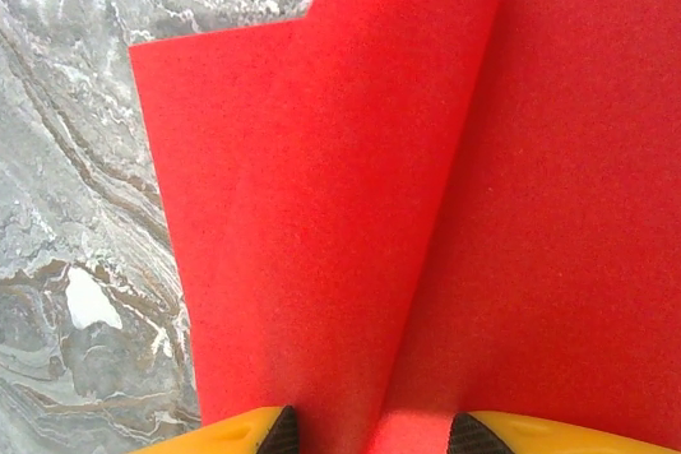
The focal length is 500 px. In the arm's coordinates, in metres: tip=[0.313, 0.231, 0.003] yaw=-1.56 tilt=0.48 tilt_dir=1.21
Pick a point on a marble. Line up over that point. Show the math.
Marble: pixel (82, 378)
Where the gripper would land: (386, 426)
Gap right in the picture ≈ -0.078 m
Gap up in the picture ≈ -0.004 m
Picture right, in the arm's axes = (cos(yaw), sin(yaw)) = (cos(-1.56), sin(-1.56)) = (0.011, -1.000)
Picture up, in the arm's axes = (-sin(yaw), cos(yaw)) = (1.000, 0.011)
Move = gap right × picture right + gap up × picture up = -0.078 × (0.011, -1.000) + (-0.004) × (1.000, 0.011) = (-0.005, 0.078) m
New position = tip + move = (0.313, 0.231) + (-0.005, 0.078) = (0.308, 0.309) m
Length of the move = √((-0.005)² + 0.078²) = 0.078 m
Lined up to begin with (within 0.02 m)? 0.078 ≥ 0.02, so no
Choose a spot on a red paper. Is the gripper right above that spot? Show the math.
Red paper: pixel (304, 135)
Where the gripper would land: (386, 426)
Gap right in the picture ≈ -0.006 m
Gap up in the picture ≈ 0.055 m
Picture right, in the arm's axes = (cos(yaw), sin(yaw)) = (cos(-1.56), sin(-1.56)) = (0.011, -1.000)
Picture up, in the arm's axes = (-sin(yaw), cos(yaw)) = (1.000, 0.011)
Move = gap right × picture right + gap up × picture up = -0.006 × (0.011, -1.000) + 0.055 × (1.000, 0.011) = (0.055, 0.007) m
New position = tip + move = (0.313, 0.231) + (0.055, 0.007) = (0.368, 0.238) m
Length of the move = √(0.055² + 0.007²) = 0.055 m
Lined up (within 0.02 m)? 0.055 ≥ 0.02, so no
